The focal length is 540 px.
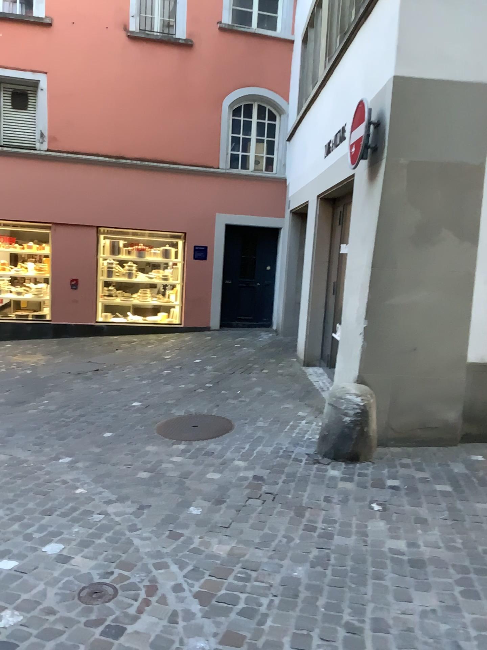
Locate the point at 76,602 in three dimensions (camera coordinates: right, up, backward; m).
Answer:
(-0.72, -1.22, -2.33)

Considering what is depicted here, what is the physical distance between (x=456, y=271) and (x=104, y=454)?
10.2 ft

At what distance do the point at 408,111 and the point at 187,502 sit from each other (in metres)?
3.29

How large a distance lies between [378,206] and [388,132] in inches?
22.5

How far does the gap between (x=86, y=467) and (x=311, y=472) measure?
163 centimetres

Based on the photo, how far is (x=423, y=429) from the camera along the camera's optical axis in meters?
4.43

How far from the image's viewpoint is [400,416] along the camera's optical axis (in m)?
4.40

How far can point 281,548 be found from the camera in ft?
9.37

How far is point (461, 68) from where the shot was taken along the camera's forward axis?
4.14 m

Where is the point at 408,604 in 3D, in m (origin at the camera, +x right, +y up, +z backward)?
(0.73, -1.26, -2.38)

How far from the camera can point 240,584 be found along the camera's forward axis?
8.28ft

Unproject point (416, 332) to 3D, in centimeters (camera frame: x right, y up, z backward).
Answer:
(139, -12, -435)

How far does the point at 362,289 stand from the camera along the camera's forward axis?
4301mm

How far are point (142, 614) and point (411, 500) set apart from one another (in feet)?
6.30

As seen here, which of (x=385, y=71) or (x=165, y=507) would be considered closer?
(x=165, y=507)

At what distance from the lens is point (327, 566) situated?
268 centimetres

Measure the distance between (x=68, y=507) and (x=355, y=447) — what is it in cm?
211

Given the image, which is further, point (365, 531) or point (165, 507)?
point (165, 507)

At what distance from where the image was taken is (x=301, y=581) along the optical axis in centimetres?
255

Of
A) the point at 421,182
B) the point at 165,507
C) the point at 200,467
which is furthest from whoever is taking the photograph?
the point at 421,182

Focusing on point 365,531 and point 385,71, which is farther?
point 385,71

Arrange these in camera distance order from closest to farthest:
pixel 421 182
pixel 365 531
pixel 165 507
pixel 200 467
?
pixel 365 531
pixel 165 507
pixel 200 467
pixel 421 182

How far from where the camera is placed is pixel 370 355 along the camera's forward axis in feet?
14.3
